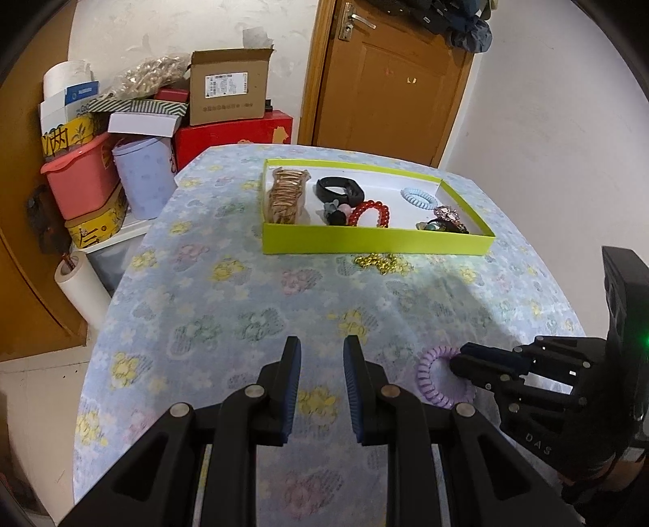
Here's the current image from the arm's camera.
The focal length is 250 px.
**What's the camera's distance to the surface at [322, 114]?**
Roughly 85.6 centimeters.

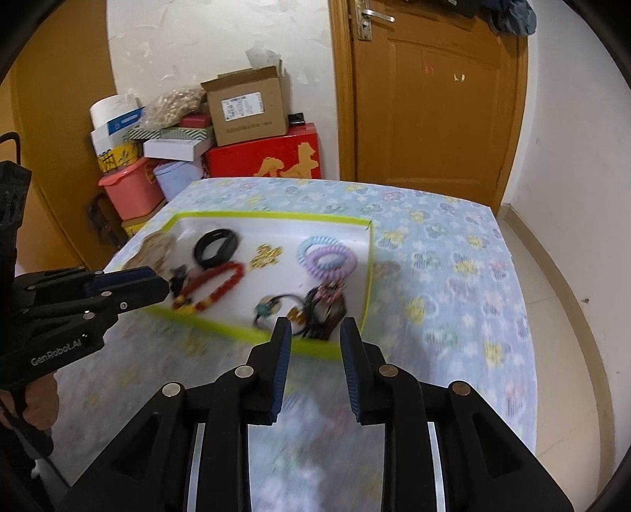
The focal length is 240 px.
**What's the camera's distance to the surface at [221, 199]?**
Roughly 39.2 centimeters.

